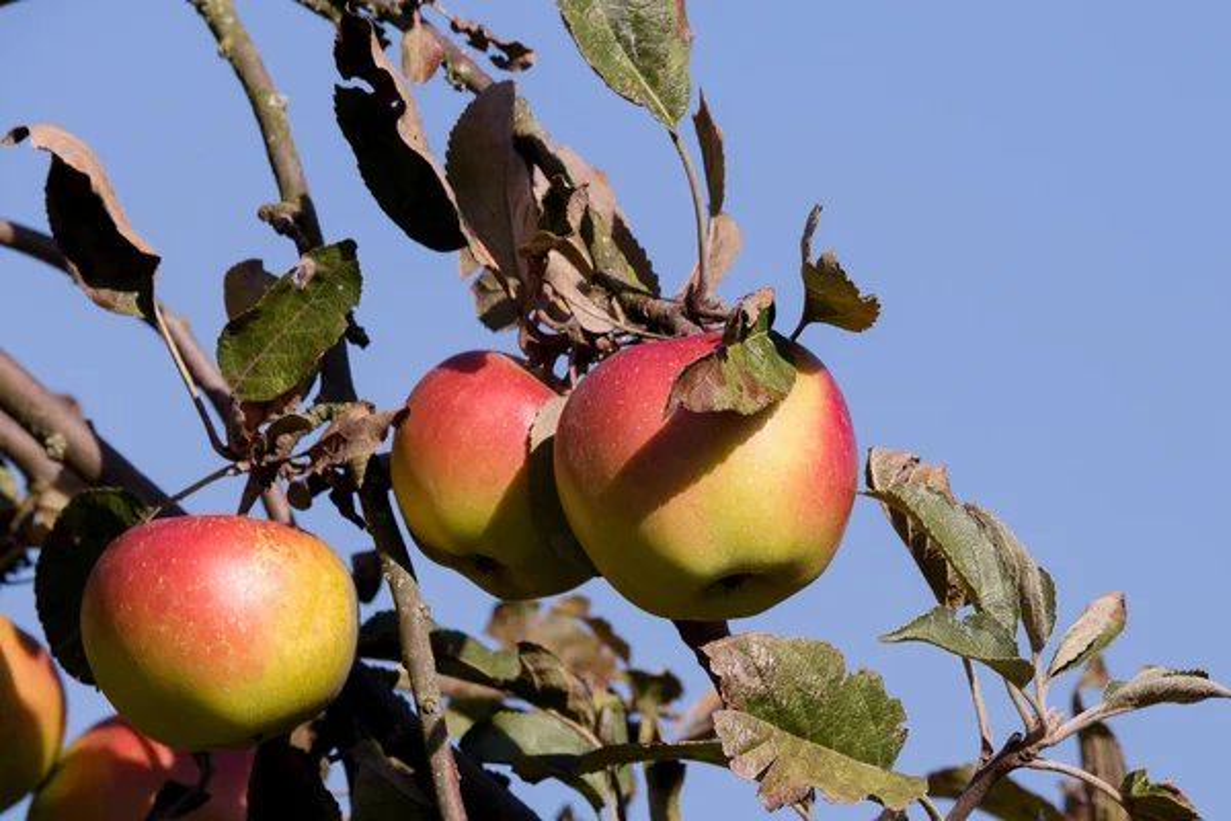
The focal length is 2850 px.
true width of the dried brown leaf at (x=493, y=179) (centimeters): 2.1
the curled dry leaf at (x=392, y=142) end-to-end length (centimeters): 6.8
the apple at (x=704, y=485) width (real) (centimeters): 7.2
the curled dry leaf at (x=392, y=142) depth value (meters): 0.755
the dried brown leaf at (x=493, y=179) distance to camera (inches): 30.1
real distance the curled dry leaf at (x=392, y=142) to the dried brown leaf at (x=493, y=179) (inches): 1.2
